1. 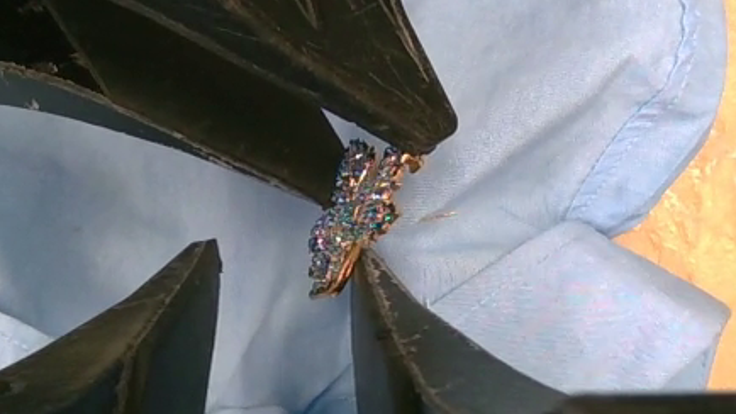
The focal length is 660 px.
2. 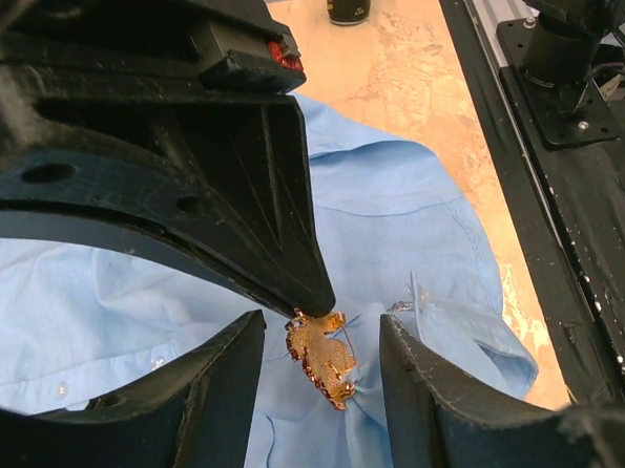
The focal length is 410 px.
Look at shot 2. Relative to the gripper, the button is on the left.
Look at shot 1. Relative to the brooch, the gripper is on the left.
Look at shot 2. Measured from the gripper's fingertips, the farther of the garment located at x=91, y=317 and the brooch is the garment.
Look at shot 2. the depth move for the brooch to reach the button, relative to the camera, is farther
